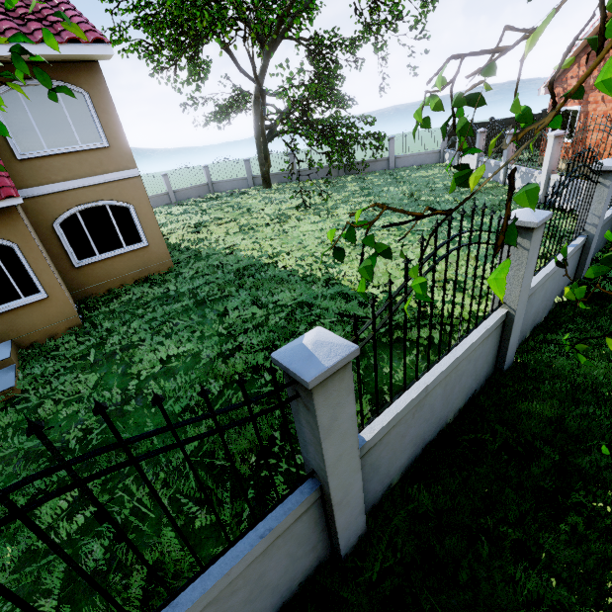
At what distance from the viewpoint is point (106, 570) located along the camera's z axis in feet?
11.5

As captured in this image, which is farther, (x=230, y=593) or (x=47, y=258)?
(x=47, y=258)

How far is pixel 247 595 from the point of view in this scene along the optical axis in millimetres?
2562

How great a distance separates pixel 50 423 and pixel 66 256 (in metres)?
5.95

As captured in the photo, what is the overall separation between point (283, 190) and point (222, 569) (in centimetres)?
2311

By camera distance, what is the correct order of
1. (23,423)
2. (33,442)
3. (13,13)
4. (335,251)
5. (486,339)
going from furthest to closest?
(13,13)
(23,423)
(33,442)
(486,339)
(335,251)

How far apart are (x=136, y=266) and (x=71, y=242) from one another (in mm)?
1884

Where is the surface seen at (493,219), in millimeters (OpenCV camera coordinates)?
(6524, -2995, 11097)

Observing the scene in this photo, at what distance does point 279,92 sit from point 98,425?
13.6 meters

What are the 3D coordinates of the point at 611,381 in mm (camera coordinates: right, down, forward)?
(4529, 1112, 4731)

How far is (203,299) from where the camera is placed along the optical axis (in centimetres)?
869

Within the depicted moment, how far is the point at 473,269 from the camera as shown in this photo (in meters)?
8.15

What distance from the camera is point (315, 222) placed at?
14162 mm

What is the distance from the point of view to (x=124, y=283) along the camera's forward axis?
34.6 ft

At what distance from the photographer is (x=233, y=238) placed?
13.4 meters

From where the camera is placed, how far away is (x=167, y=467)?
15.0 feet

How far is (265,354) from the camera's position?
6477mm

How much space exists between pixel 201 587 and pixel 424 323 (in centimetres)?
579

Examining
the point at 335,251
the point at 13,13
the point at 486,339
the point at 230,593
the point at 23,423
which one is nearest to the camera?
the point at 335,251

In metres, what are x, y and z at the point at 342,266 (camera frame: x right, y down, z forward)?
(1.09, -1.18, 9.46)

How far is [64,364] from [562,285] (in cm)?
1049

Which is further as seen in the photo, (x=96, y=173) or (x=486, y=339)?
(x=96, y=173)
